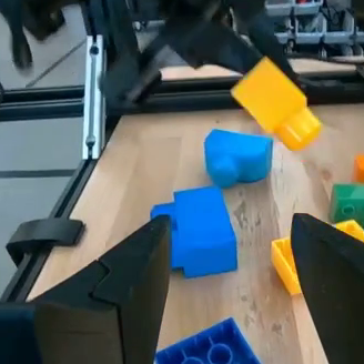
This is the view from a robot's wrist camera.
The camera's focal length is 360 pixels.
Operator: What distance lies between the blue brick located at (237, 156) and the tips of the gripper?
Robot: About 221 millimetres
